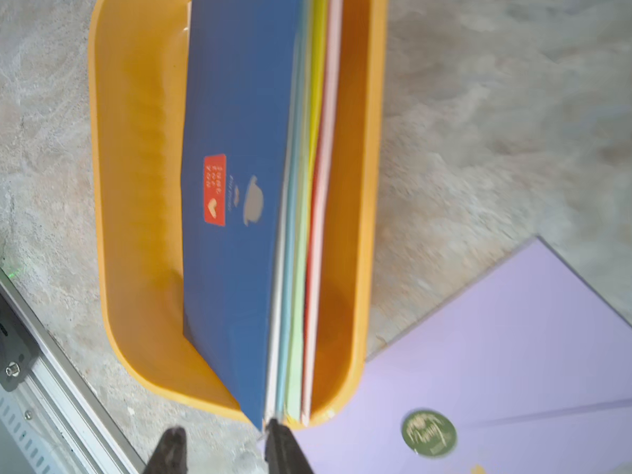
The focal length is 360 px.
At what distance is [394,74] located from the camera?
0.755 feet

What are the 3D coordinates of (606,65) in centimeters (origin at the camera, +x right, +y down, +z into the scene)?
(13.4, -7.8, 21.5)

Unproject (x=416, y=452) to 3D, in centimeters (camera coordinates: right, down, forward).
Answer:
(6.1, 13.0, 25.5)

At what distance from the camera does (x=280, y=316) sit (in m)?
0.17

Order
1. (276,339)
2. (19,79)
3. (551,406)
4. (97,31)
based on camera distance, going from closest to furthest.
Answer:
1. (276,339)
2. (97,31)
3. (551,406)
4. (19,79)

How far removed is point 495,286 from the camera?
23.5 cm

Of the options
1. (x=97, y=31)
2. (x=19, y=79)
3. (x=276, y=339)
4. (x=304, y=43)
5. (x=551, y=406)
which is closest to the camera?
(x=304, y=43)

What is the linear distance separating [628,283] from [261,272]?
18.5cm

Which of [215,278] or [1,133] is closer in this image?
[215,278]

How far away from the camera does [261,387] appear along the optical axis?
0.17m

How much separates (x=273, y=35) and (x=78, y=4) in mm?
230

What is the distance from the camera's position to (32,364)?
1.038 ft

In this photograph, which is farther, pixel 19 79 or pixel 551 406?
pixel 19 79

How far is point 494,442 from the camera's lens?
246 millimetres

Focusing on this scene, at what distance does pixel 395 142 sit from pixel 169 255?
179 millimetres

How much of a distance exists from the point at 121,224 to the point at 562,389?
0.28 m

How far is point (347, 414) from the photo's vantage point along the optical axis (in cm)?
26.1

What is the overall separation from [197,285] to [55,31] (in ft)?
0.83

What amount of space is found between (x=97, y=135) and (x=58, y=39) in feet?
0.48

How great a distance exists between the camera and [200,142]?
0.23 meters

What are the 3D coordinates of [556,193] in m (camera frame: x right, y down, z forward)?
(0.120, -0.021, 0.225)

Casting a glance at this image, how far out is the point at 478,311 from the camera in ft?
0.78
